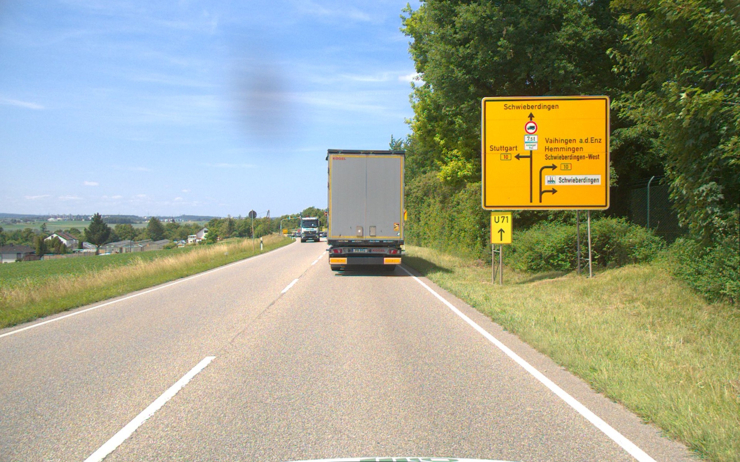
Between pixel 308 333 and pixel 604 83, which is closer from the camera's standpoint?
pixel 308 333

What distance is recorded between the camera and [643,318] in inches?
395

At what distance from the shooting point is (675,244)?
13046 mm

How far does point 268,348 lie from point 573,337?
4.09 meters

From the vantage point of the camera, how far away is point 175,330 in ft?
32.2

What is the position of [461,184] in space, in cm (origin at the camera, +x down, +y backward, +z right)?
(-240, -3669, 505)

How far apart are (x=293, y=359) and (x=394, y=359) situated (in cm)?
120

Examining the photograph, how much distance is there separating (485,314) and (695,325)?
11.5 ft

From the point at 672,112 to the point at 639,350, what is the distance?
6.82m

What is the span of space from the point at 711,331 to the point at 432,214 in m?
35.2

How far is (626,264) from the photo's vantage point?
1766 cm

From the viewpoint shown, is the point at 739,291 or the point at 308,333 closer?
the point at 308,333

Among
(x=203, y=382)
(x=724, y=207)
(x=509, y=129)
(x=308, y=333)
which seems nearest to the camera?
(x=203, y=382)

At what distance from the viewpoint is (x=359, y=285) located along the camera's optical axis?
17135 millimetres

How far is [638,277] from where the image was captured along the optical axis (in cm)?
1515

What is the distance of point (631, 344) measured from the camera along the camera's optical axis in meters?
8.07

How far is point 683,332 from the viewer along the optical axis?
879 cm

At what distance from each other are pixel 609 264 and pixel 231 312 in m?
12.3

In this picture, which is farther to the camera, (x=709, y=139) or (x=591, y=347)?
(x=709, y=139)

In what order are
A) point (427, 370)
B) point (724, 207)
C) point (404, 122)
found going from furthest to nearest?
point (404, 122), point (724, 207), point (427, 370)

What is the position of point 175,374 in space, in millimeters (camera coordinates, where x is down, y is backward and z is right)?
(1494, -6609, -2133)

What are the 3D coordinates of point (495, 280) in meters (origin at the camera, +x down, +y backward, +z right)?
(1.57, -19.32, 3.72)

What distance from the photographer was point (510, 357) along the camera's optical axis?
7.64m
